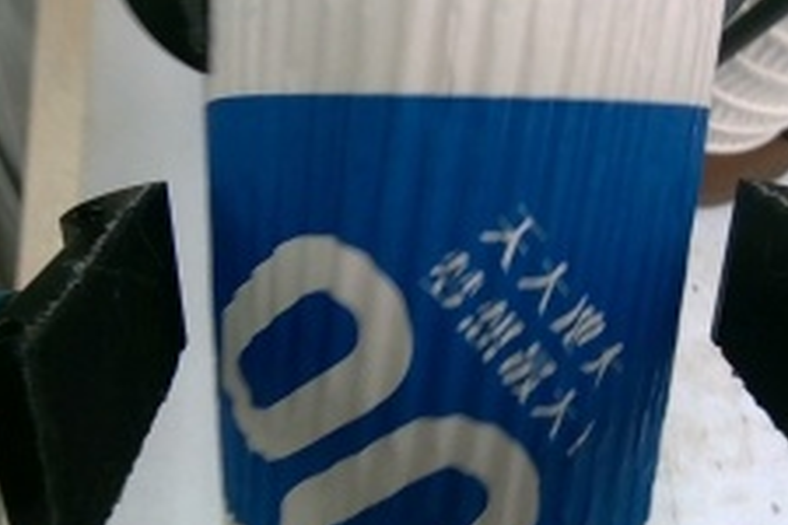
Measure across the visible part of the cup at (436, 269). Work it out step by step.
Real size: about 5.1 cm
Edge pixels: (215, 269), (684, 269)
Size in the image = 684 - 215 = 469 px
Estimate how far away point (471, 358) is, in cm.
7.3
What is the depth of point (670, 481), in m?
0.220
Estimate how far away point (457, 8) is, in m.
0.066
